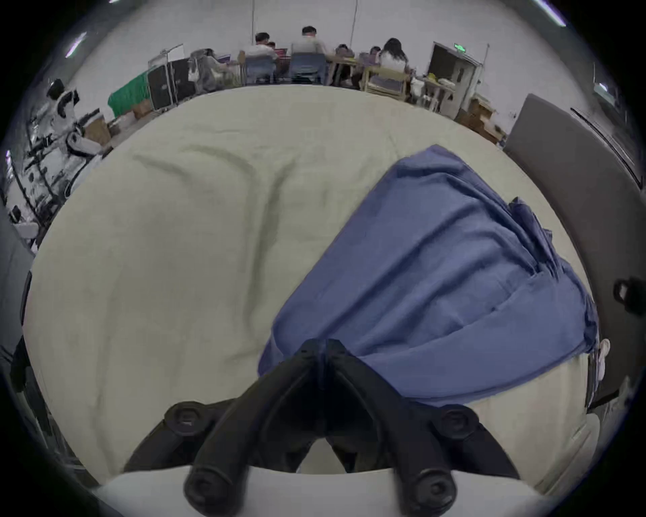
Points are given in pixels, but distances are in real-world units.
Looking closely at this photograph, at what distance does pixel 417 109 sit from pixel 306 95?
21.99 inches

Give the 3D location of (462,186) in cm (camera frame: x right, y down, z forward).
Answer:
(21.2, -11.1, 22.8)

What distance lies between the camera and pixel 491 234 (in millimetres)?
183

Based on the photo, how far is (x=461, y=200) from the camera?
188 millimetres

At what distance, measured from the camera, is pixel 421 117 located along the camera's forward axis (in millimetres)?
563

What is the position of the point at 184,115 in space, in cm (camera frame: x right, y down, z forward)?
(-50.6, -52.2, 43.8)

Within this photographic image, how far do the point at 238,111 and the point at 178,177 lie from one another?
0.349m

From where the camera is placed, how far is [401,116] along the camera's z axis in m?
0.492

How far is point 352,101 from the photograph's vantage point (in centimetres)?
52.2

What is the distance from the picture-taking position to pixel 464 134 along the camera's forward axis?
1.965 feet

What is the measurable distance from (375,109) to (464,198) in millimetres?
518

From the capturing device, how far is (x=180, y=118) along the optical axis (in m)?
0.418

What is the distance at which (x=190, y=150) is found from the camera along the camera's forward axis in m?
0.263

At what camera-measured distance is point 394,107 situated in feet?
1.904

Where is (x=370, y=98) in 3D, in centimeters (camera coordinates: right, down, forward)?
(21.1, -71.7, 63.7)
